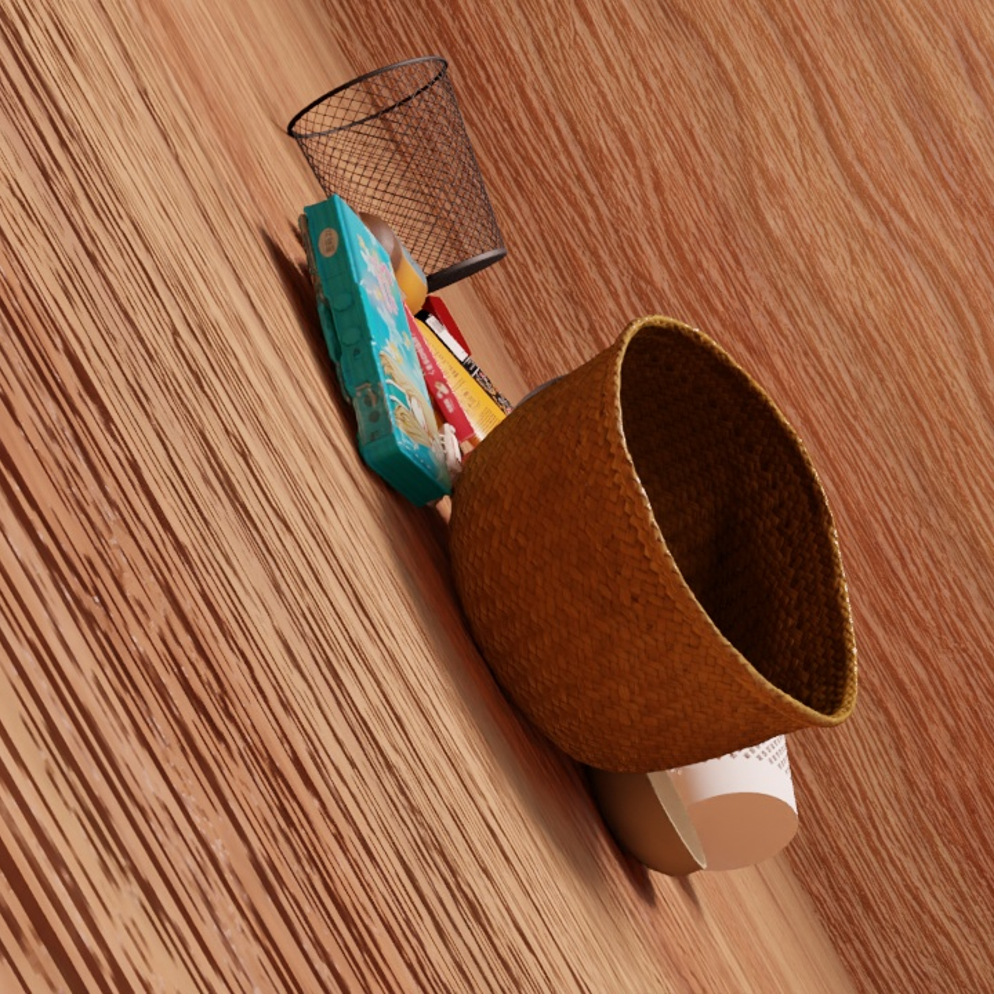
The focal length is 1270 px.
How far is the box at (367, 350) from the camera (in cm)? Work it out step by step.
Edges: (330, 196), (419, 506)
True size ~ 23.3 cm
Size in the image = sqrt((419 - 330)**2 + (506 - 196)**2) = 323 px
Depth = focal length * true size / size in the image = 1270 * 23.3 / 323 = 91.6 cm
